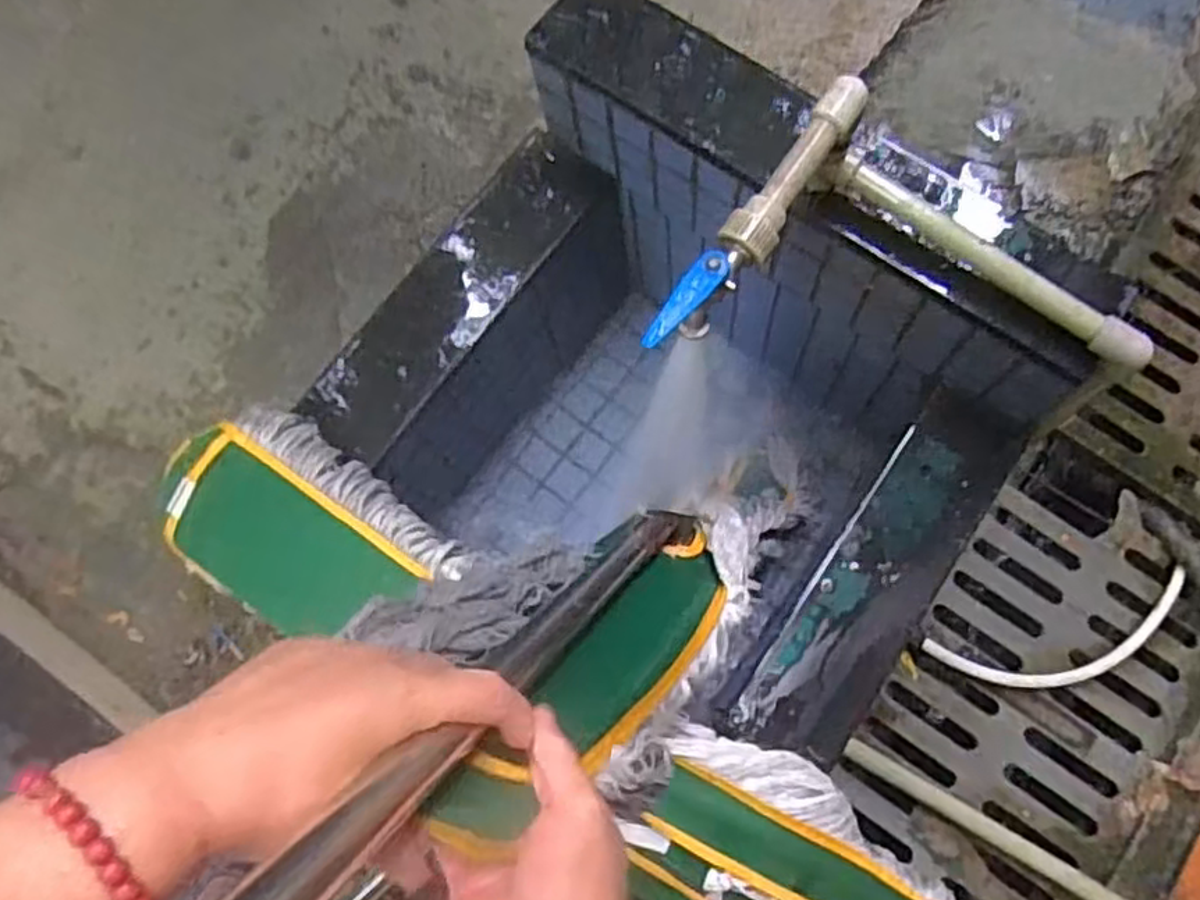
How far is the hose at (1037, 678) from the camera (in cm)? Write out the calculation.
Edge pixels: (923, 653), (1185, 578)
True size ~ 35.5 cm
Size in pixels = sqrt((1185 - 923)**2 + (653 - 578)**2) = 273 px
Focal length ~ 890 px
Depth = focal length * true size / size in pixels = 890 * 35.5 / 273 = 115.7 cm
